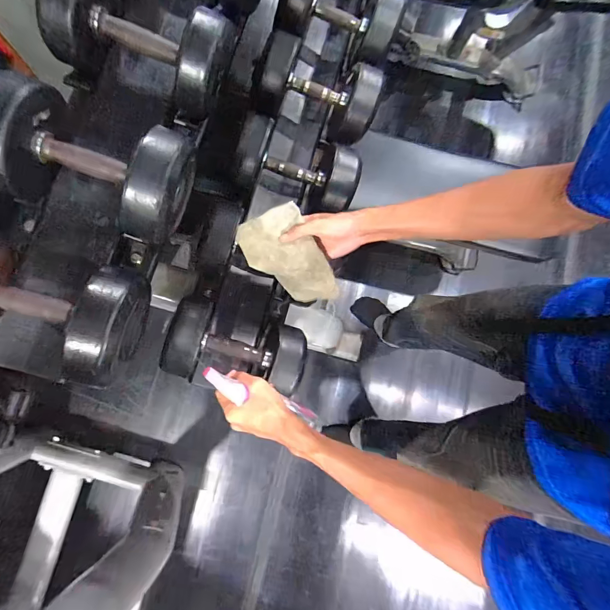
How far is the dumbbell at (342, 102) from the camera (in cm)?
83.0
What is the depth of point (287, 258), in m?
0.541
